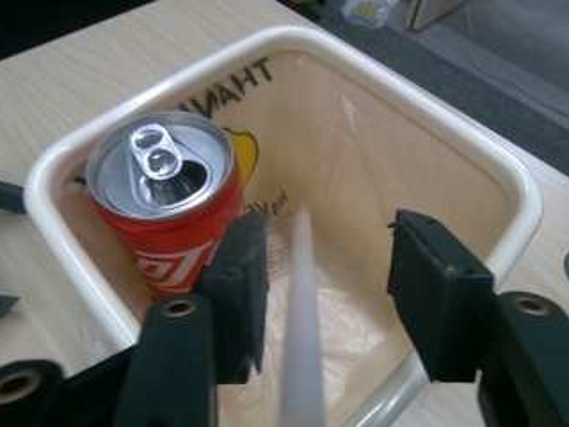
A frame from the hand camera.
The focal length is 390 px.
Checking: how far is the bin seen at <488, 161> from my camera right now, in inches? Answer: It's about 6.4 in away.
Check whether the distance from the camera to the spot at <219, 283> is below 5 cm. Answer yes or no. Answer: No.
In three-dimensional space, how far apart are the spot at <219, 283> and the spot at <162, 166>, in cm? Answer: Close to 8.6 cm.
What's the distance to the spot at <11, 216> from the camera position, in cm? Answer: Estimated at 30.7 cm.
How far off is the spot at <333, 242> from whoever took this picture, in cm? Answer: Roughly 28.9 cm.
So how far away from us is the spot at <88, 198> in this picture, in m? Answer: Looks like 0.171 m.
